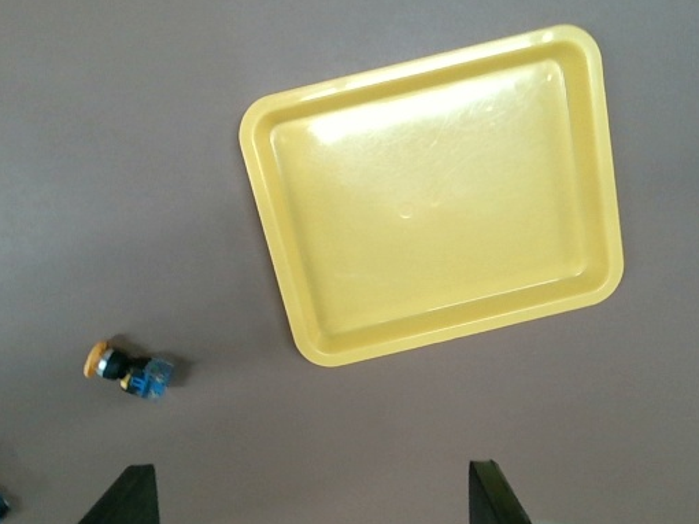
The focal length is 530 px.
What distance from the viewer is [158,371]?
0.524 metres

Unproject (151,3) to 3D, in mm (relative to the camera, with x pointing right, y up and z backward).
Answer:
(-177, 230, -476)

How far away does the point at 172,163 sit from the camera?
506 millimetres

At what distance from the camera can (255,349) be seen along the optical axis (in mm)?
547

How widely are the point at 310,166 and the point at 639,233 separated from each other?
13.36 inches

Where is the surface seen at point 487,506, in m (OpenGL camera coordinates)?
(0.033, -0.059, -0.126)

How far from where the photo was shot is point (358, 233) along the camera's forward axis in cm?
52.7

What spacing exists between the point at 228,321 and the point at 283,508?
0.227 meters

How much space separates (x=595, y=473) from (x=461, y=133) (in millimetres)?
412

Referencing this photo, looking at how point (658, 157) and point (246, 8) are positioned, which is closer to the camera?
point (246, 8)

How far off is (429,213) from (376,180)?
2.45 inches

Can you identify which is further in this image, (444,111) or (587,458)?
(587,458)

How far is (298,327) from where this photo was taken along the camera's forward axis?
0.519 m

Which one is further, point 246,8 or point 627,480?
point 627,480

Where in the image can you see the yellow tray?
(298, 318)

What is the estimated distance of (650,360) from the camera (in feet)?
1.862

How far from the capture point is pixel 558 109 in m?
0.511

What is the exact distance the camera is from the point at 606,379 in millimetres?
570
